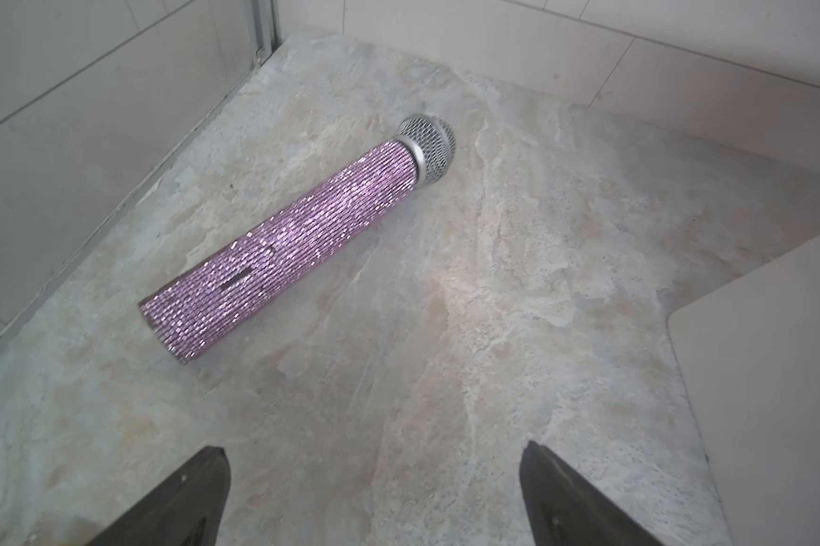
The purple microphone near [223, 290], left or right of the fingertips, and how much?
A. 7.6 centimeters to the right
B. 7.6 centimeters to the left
B. 7.6 centimeters to the left
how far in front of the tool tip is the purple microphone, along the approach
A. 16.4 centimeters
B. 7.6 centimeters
B. 7.6 centimeters
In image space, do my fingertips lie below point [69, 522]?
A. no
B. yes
A. no
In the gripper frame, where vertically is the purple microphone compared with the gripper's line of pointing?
1.1 centimeters up
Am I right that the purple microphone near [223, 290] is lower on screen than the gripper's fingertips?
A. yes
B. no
B. no
